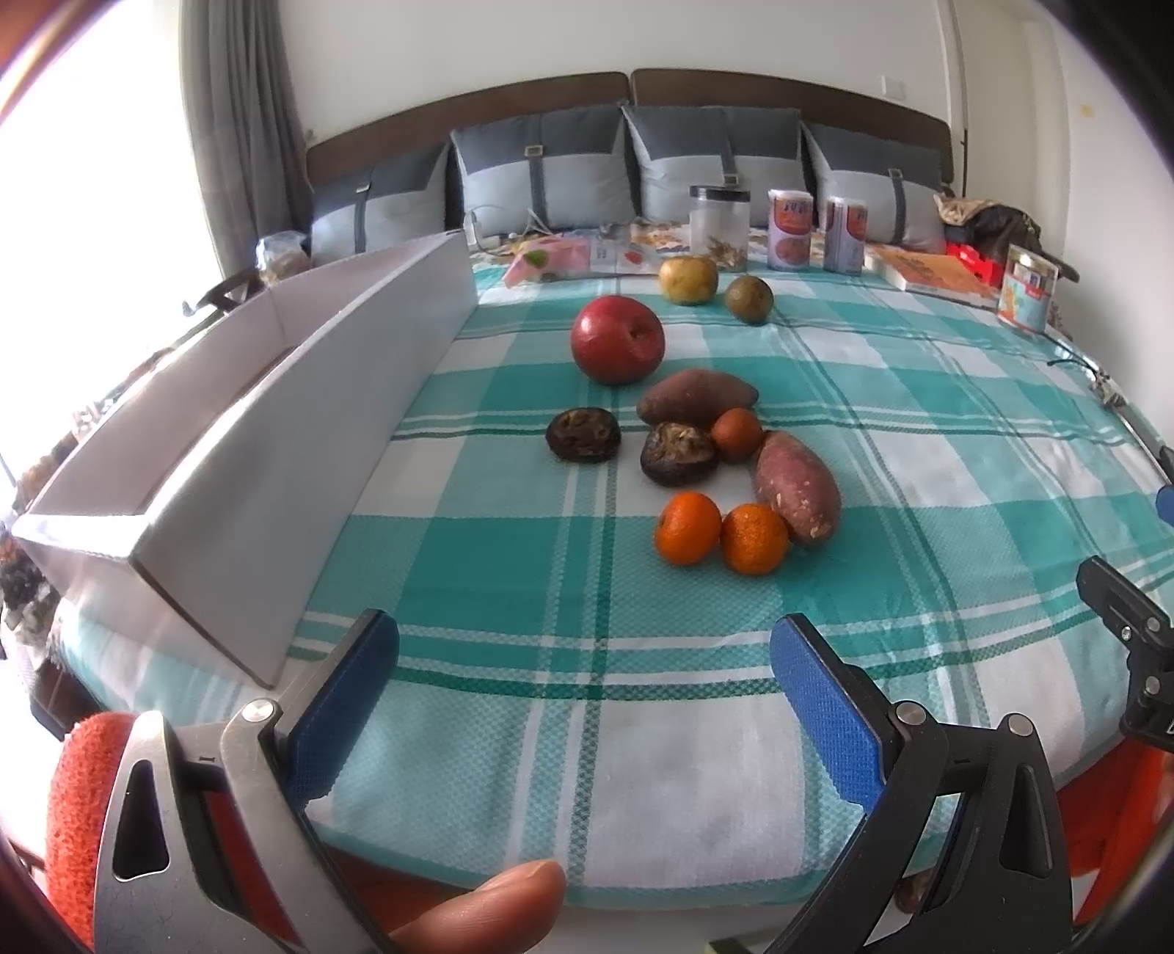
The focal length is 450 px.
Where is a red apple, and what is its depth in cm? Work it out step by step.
Pixel: (617, 336)
Opposite edges: (571, 340), (665, 340)
Size in the image = 665 - 571 = 94 px
Real size ≈ 6.8 cm
Distance from the camera = focal length * real size / size in the image = 450 * 6.8 / 94 = 32.6 cm
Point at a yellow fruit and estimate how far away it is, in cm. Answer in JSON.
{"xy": [687, 276], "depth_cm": 42.6}
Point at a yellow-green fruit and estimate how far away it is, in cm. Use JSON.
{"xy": [748, 296], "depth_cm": 38.3}
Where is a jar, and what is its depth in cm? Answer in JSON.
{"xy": [719, 216], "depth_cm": 51.1}
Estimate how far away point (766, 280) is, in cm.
51.2
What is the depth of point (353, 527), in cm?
24.8
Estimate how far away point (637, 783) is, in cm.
13.4
